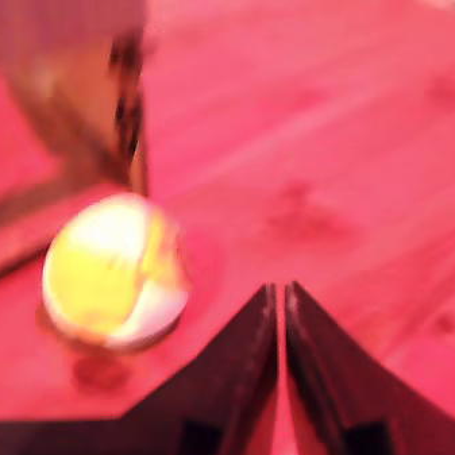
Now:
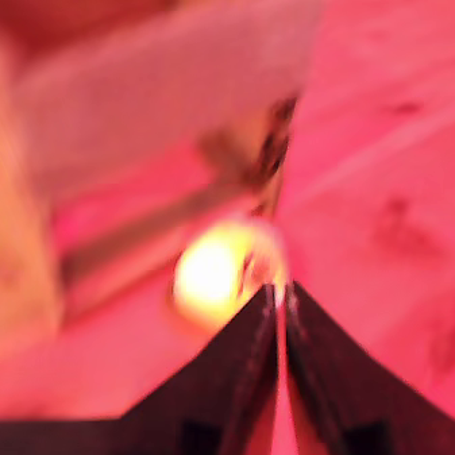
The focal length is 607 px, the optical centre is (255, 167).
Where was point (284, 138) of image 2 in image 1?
[135, 97]
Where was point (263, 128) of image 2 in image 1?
[114, 94]
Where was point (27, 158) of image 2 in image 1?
out of view
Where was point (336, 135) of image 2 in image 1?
[226, 127]
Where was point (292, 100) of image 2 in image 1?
[133, 38]
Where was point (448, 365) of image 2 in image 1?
hidden
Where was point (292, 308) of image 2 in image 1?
on the gripper
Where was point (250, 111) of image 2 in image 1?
[66, 35]
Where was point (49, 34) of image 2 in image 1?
out of view
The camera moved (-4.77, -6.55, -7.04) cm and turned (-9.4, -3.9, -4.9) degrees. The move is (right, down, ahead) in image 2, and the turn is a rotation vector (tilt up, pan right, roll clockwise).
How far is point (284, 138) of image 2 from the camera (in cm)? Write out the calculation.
Same point in image 1: (135, 97)
Lens distortion: small
Without the rotation = (135, 97) rotated by (9.4, 3.9, 4.9) degrees = (185, -14)
Disparity in y = -14 - 138 = -152 px
Pixels from centre = -14 - 167 = -181 px
Depth = (focal length * move down - pixels from centre * move ahead) / disparity = (607 * (-6.55) - (-181) * (-7.04)) / (-152) = (-3975.85 - 1274.24) / (-152) = -5250.09 / (-152) = 34.5 cm
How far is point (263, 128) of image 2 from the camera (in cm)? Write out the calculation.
Same point in image 1: (114, 94)
Lens distortion: small
Without the rotation = (114, 94) rotated by (9.4, 3.9, 4.9) degrees = (164, -19)
Disparity in y = -19 - 128 = -147 px
Pixels from centre = -19 - 167 = -186 px
Depth = (focal length * move down - pixels from centre * move ahead) / disparity = (607 * (-6.55) - (-186) * (-7.04)) / (-147) = (-3975.85 - 1309.44) / (-147) = -5285.29 / (-147) = 36.0 cm
